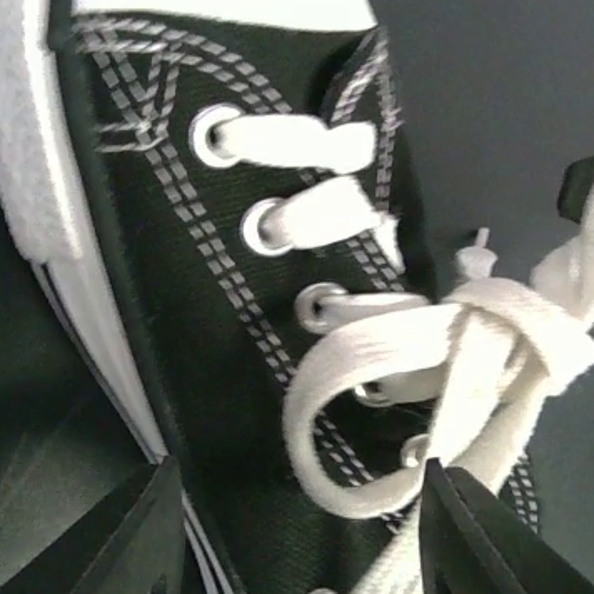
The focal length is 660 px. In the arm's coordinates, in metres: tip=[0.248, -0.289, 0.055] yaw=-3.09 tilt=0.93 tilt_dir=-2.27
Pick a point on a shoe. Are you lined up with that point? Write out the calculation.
Shoe: at (204, 176)
Where the gripper would land if lowered vertically: (230, 487)
Error right in the picture ≈ -0.013 m
Error up in the picture ≈ 0.049 m
Picture right, in the arm's axes = (cos(yaw), sin(yaw)) = (cos(-3.09), sin(-3.09)) = (-0.999, -0.052)
Picture up, in the arm's axes = (-sin(yaw), cos(yaw)) = (0.052, -0.999)
Move = error right × picture right + error up × picture up = -0.013 × (-0.999, -0.052) + 0.049 × (0.052, -0.999) = (0.016, -0.048) m
Target = tip + move = (0.248, -0.289) + (0.016, -0.048) = (0.264, -0.337) m
Length of the move = √(0.016² + (-0.048)²) = 0.051 m
Lined up (within 0.02 m)? 0.051 ≥ 0.02, so no
